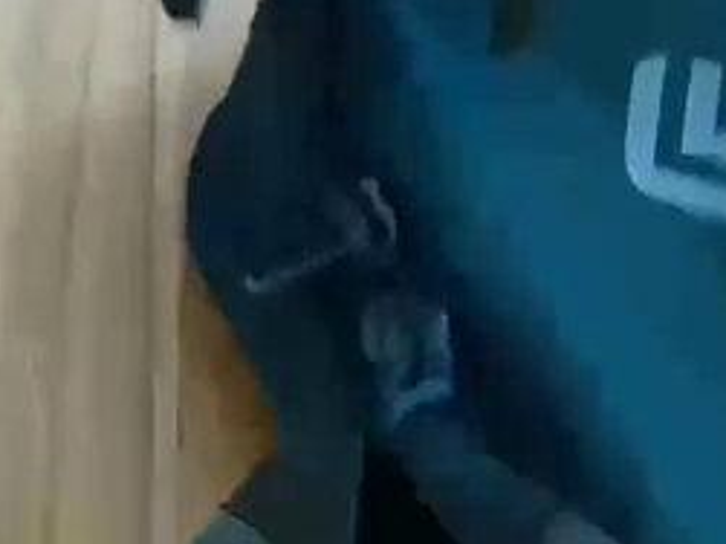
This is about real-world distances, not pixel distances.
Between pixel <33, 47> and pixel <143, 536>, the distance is 114 mm.
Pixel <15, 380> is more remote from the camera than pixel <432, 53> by 38 mm.
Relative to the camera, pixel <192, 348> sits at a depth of 207 mm.
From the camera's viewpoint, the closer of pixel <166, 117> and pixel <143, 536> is pixel <143, 536>.
